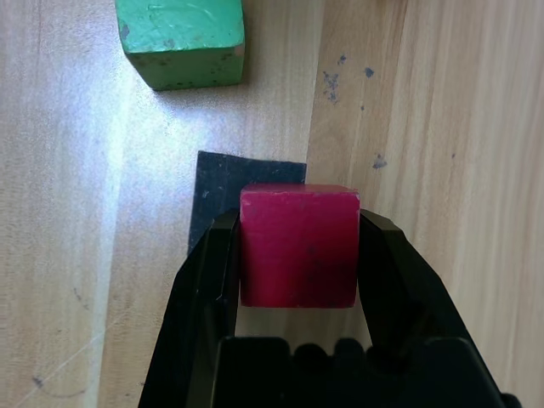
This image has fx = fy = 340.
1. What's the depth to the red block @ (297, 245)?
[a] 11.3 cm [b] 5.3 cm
[a] 11.3 cm
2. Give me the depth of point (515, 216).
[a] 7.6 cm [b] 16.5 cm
[b] 16.5 cm
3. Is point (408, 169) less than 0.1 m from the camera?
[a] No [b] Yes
[a] No
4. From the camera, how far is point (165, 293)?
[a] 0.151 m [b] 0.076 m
[a] 0.151 m
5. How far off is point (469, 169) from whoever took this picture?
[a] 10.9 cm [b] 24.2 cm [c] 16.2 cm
[c] 16.2 cm
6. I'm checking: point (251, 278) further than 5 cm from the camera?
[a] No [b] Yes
[b] Yes
